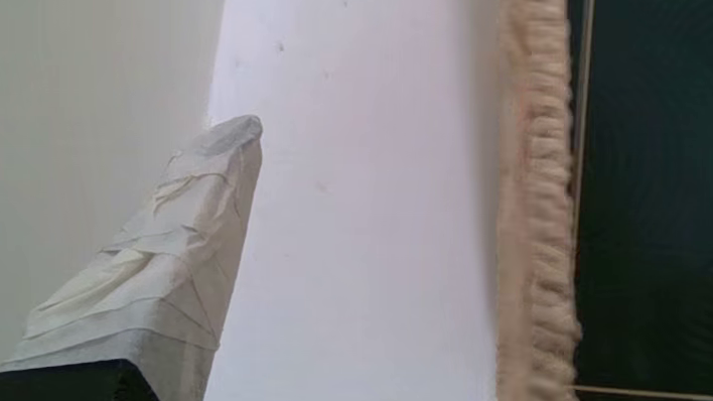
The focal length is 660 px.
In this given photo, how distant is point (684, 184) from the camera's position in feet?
0.61

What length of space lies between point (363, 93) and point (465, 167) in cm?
5.0

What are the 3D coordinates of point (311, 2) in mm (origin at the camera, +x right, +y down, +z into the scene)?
(-17, -80, 265)

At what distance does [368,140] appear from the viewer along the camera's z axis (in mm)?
251

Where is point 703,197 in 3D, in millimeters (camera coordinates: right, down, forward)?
(104, -1, 185)

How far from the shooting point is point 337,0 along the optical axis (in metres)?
0.26

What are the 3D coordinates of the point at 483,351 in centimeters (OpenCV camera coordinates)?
(4.6, 5.3, 23.2)

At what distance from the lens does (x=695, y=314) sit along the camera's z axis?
0.18 metres

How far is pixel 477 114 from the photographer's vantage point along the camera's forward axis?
24.6 cm

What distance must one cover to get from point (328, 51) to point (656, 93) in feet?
0.41

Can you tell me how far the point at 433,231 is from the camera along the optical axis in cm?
24.2

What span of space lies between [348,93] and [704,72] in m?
0.13

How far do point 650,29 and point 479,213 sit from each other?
87 millimetres

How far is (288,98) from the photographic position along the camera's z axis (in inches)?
10.22

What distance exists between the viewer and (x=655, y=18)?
192 millimetres

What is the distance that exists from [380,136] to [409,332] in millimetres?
74

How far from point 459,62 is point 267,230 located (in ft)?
0.32

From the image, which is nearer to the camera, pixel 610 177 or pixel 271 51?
pixel 610 177

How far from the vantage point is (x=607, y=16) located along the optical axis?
19.6 cm
